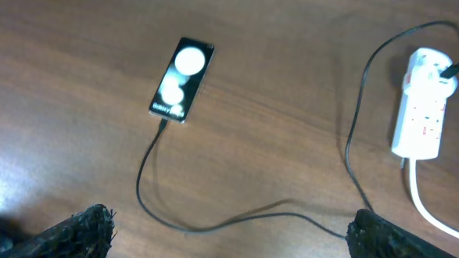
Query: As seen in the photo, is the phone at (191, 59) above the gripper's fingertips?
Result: yes
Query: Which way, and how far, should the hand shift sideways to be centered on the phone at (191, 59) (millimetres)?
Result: left 83 mm
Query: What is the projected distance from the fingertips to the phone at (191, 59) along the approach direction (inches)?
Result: approximately 16.5 in
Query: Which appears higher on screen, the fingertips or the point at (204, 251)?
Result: the fingertips
